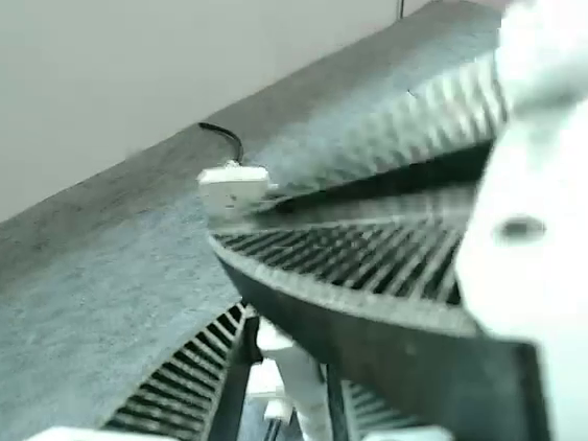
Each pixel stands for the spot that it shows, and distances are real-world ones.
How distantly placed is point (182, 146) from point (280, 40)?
0.558 feet

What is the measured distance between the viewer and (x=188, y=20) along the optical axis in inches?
18.36

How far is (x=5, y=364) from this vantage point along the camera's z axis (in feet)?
0.904

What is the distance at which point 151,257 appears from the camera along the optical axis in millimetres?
345

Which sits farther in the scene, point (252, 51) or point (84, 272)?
point (252, 51)

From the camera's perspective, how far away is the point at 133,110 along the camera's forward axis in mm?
460

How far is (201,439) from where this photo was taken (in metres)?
0.080

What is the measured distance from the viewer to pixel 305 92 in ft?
1.894

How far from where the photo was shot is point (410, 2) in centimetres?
68.7

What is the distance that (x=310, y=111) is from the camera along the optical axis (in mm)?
528

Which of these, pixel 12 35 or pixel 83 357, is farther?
pixel 12 35

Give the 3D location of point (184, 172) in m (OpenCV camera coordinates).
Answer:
(-0.105, -0.046, 0.455)

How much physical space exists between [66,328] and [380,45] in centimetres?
56.3

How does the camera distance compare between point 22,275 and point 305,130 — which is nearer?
point 22,275

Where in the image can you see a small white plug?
(287,386)

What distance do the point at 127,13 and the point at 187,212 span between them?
0.628 feet

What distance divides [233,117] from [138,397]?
482mm

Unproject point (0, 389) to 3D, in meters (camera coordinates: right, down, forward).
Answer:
(-0.163, 0.094, 0.260)
